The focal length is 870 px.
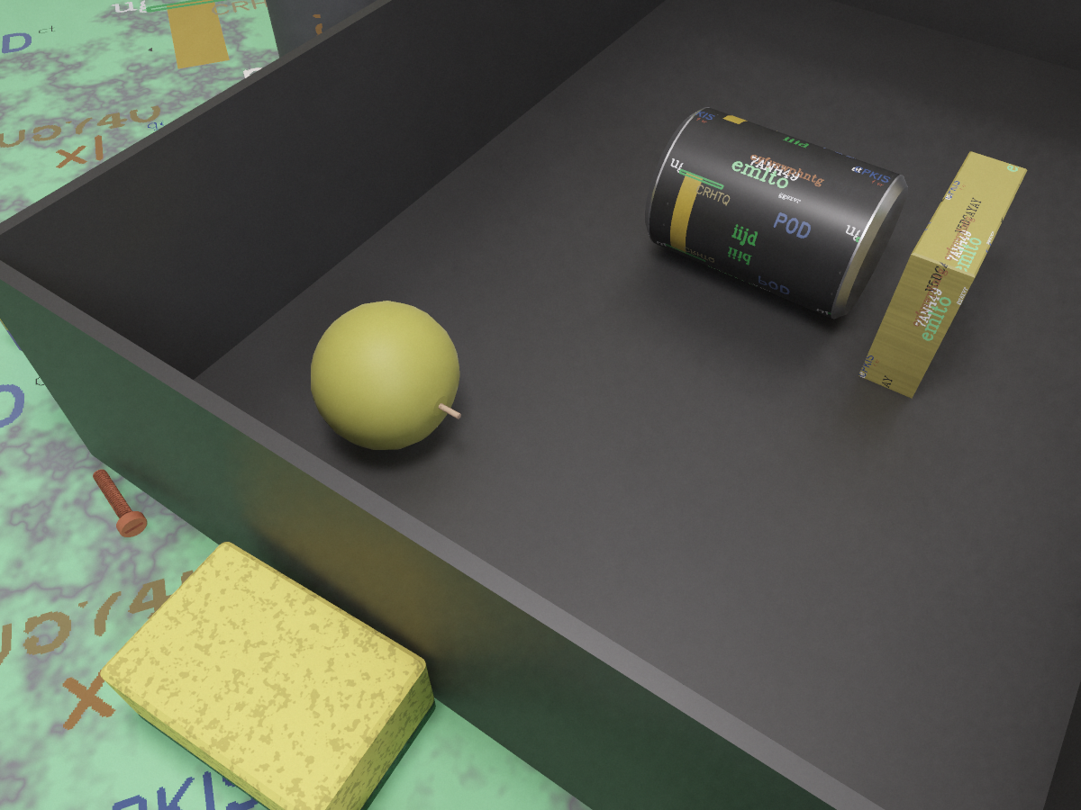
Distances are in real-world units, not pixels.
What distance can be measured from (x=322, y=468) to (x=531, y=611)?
0.239 feet

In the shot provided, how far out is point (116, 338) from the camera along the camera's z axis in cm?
27.3

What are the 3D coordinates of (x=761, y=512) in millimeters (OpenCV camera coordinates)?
(95, 46, 371)

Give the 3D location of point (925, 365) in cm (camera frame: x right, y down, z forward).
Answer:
(17.5, -1.8, 39.4)

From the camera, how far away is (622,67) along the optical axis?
0.60 meters

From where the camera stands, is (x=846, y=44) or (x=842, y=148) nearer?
(x=842, y=148)

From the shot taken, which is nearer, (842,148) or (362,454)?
(362,454)

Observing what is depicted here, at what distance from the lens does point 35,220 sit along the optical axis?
31.4cm

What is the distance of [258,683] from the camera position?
0.931 feet

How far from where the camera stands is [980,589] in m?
0.35

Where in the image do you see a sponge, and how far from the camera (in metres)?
(274, 687), 0.283 metres

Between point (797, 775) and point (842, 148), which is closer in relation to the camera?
point (797, 775)

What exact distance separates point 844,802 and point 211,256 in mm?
334

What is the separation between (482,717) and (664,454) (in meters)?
0.14

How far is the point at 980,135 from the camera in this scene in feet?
1.80

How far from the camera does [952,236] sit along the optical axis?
36.7 centimetres

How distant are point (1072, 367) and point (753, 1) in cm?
38.8

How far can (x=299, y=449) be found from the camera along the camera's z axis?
0.25 meters
